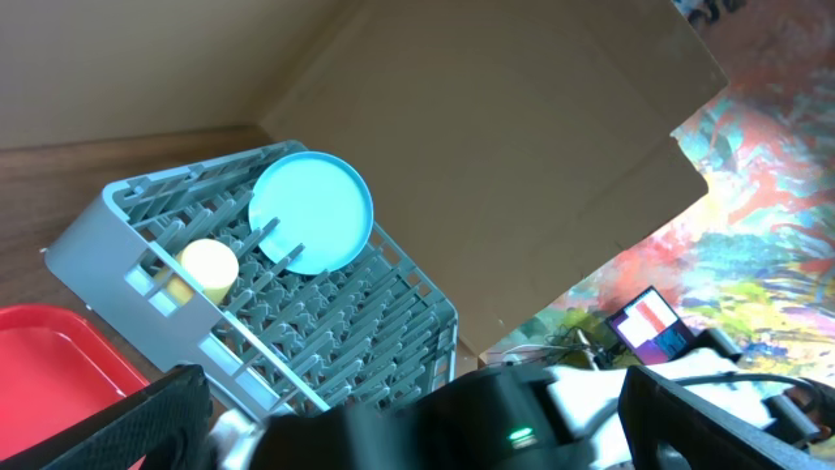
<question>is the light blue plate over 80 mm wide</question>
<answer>yep</answer>
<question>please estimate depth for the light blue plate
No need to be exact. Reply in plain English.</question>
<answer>It's roughly 659 mm from the lens.</answer>
